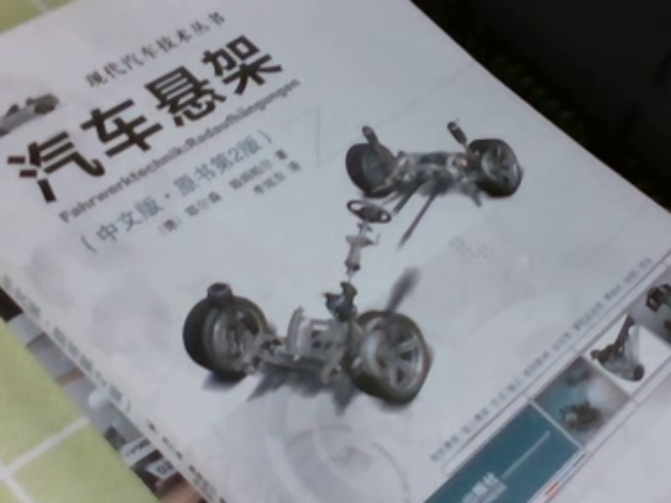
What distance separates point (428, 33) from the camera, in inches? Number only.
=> 16.6
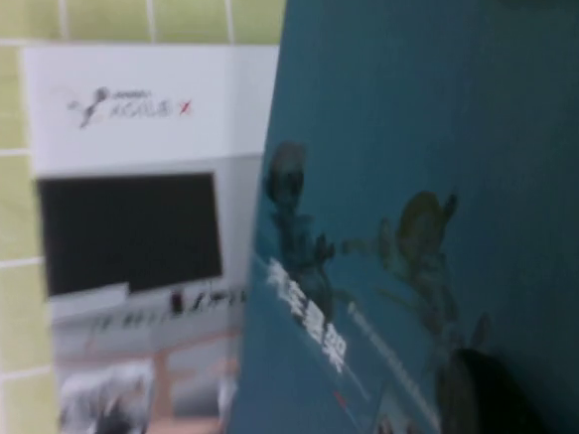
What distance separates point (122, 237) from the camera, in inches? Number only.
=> 10.7
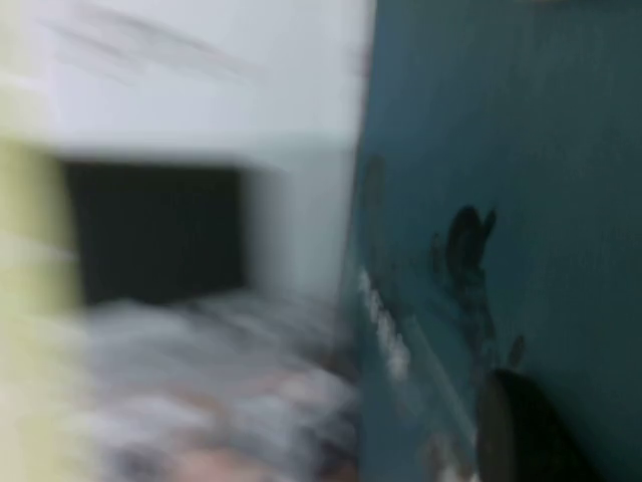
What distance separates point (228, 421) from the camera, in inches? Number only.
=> 9.0
